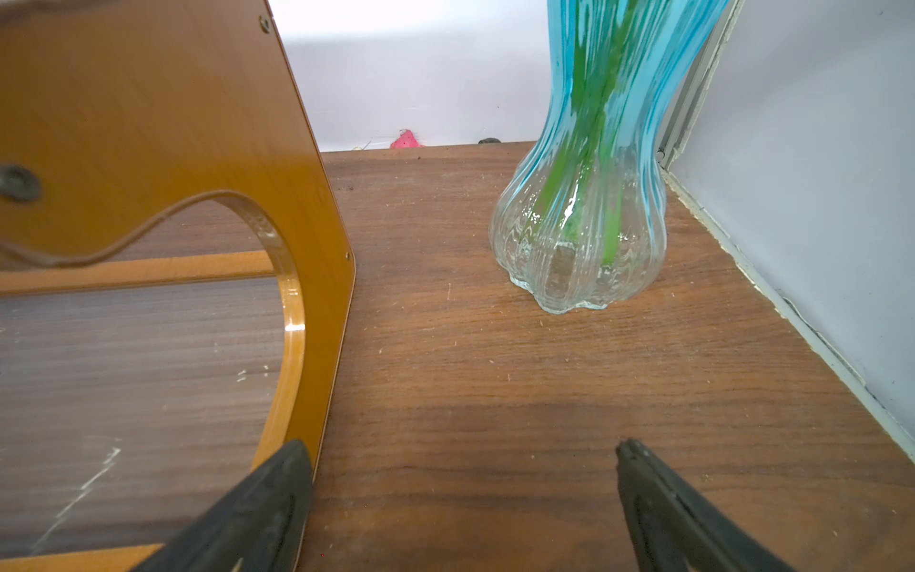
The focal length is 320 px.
Input: tcp to the vase at (579,239) along the approach axis, how far
Output: ~11.9 centimeters.
Input: how much left or right till im lined up with the vase at (579,239)
Output: 7.0 centimeters right.
